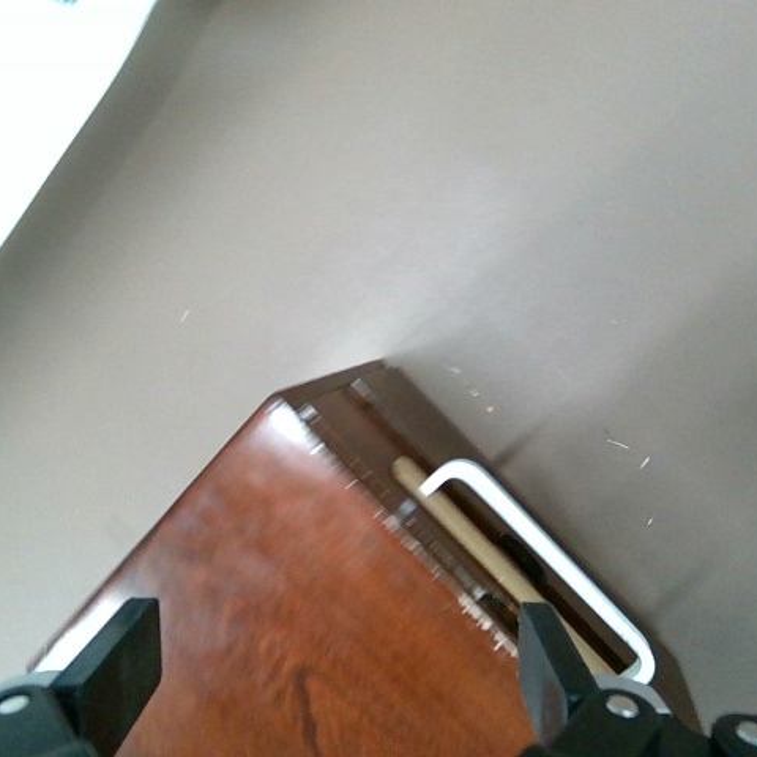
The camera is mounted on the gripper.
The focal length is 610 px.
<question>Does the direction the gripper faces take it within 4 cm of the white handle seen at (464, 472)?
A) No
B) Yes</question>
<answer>A</answer>
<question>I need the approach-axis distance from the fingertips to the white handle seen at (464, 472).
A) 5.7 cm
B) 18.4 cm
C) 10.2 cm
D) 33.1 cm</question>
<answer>B</answer>
